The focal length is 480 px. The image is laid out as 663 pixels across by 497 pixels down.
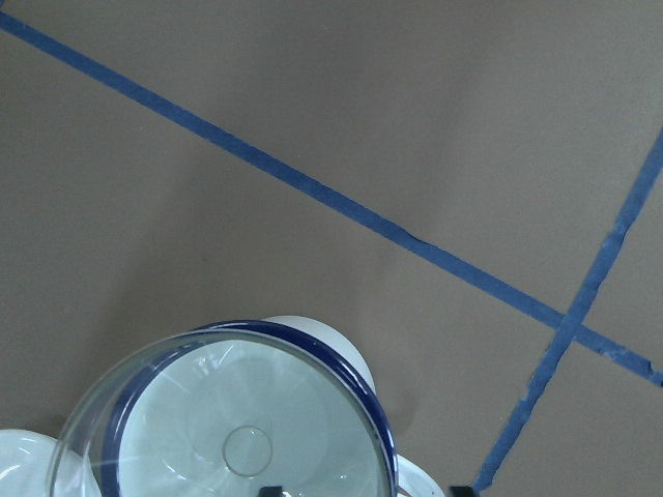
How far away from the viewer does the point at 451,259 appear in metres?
0.272

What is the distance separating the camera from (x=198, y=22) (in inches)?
11.41

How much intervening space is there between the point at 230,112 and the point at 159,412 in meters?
0.172

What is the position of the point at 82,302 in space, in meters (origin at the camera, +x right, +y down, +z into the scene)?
(-0.150, 0.032, 0.289)

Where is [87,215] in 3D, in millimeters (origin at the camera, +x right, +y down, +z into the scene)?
(-148, -21, 291)

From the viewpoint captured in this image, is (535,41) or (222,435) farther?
(535,41)

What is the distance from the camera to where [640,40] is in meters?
0.268

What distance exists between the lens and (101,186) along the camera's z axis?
291mm

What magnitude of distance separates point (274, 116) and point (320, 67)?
39 mm

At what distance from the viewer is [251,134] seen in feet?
0.933

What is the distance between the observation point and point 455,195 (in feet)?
0.895

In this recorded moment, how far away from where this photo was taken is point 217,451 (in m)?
0.209

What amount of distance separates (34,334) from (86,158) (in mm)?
112

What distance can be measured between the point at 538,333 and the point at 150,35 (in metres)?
0.287

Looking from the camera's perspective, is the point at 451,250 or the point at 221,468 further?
the point at 451,250

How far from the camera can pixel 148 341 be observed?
0.285 m

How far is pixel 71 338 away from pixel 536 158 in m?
0.291

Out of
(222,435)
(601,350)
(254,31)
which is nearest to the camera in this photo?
(222,435)

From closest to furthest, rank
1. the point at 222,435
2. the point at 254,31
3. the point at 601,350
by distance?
the point at 222,435
the point at 601,350
the point at 254,31

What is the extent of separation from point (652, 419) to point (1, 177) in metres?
0.404

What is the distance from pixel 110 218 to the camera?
290 mm

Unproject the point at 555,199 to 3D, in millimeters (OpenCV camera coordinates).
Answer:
(125, -29, 268)
